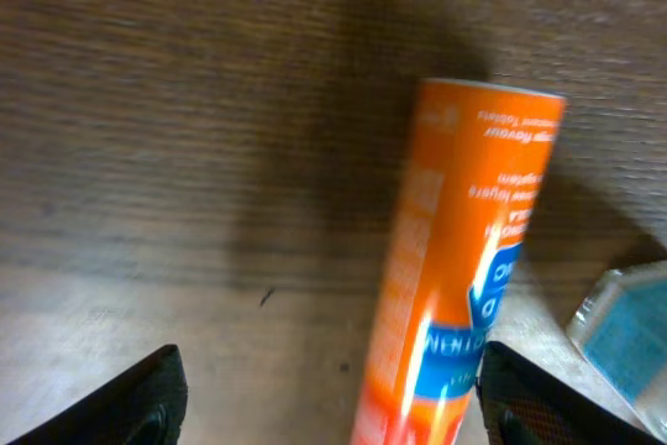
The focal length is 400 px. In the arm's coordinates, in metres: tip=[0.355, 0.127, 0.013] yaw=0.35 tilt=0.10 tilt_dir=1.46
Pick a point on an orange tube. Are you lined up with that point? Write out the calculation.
Orange tube: pixel (487, 124)
Where the gripper would land: (330, 306)
Error right in the picture ~ 0.028 m
Error up in the picture ~ 0.057 m
Picture right, in the arm's axes = (cos(yaw), sin(yaw)) = (cos(0.35), sin(0.35)) = (0.939, 0.343)
Picture up, in the arm's axes = (-sin(yaw), cos(yaw)) = (-0.343, 0.939)
Move = error right * picture right + error up * picture up = 0.028 * (0.939, 0.343) + 0.057 * (-0.343, 0.939) = (0.007, 0.063) m
New position = tip + move = (0.355, 0.127) + (0.007, 0.063) = (0.362, 0.190) m
Distance to move = sqrt(0.007**2 + 0.063**2) = 0.063 m
Lined up (within 0.02 m)? 0.063 >= 0.02, so no
